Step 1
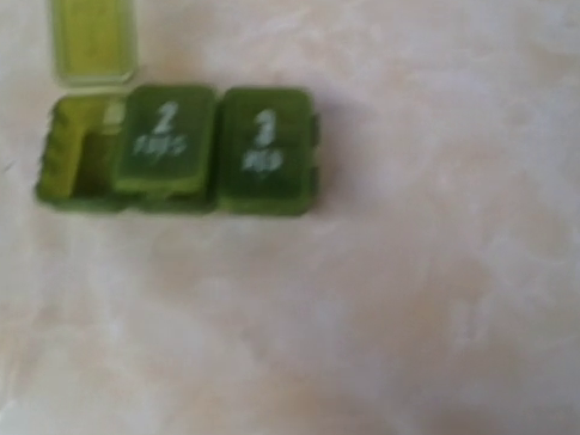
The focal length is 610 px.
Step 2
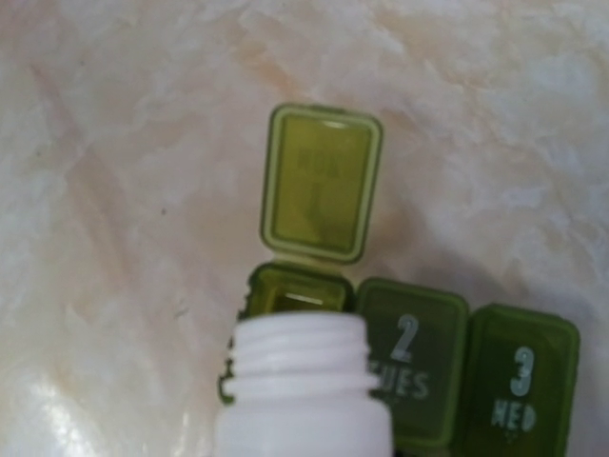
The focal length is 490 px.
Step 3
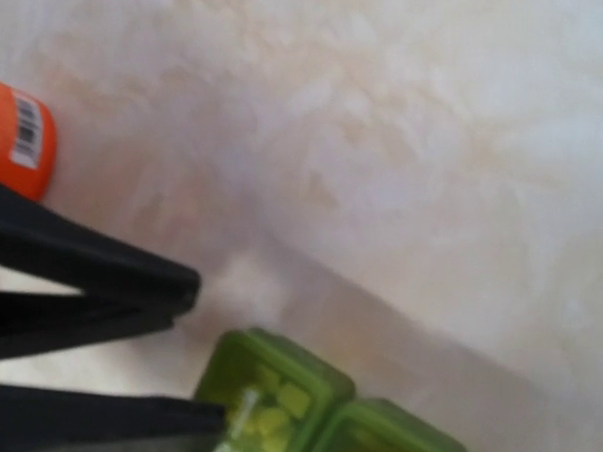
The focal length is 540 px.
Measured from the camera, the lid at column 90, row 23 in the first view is 190 millimeters away.
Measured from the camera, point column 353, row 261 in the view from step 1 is 193 millimeters away.
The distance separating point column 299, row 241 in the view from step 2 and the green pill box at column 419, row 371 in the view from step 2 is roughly 46 millimeters.
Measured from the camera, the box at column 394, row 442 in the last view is 95 millimeters away.
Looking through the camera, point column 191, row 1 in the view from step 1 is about 232 millimeters away.
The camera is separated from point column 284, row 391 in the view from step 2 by 79 millimeters.
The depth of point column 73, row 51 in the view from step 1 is 194 millimeters.
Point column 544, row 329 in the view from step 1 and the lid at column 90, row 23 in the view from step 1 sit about 176 millimeters from each other.
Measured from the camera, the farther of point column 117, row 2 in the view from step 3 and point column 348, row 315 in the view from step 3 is point column 117, row 2 in the view from step 3.
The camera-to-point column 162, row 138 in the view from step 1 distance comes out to 178 millimeters.
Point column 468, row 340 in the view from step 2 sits 114 millimeters from the camera.
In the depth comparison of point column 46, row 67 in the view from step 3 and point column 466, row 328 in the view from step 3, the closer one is point column 466, row 328 in the view from step 3.
